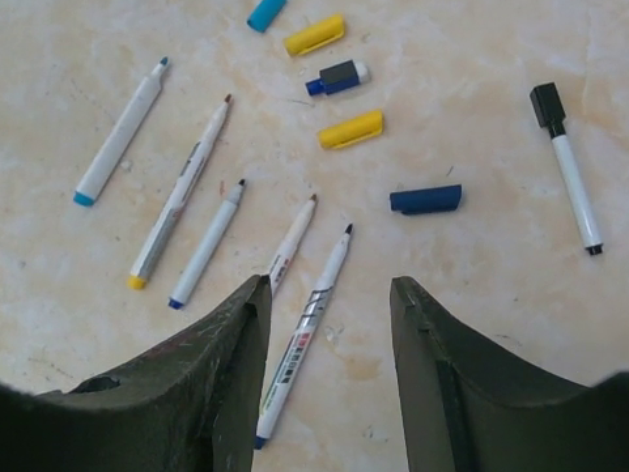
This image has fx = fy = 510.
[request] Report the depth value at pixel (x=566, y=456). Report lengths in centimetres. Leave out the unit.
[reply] 4.5
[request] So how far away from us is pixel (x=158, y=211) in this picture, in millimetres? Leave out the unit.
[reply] 329
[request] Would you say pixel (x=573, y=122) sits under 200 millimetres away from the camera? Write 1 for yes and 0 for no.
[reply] 0
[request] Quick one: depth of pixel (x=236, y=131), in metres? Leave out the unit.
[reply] 0.331
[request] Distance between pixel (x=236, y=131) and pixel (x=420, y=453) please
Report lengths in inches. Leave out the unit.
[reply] 10.4
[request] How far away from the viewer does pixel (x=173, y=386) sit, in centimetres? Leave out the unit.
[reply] 7.6
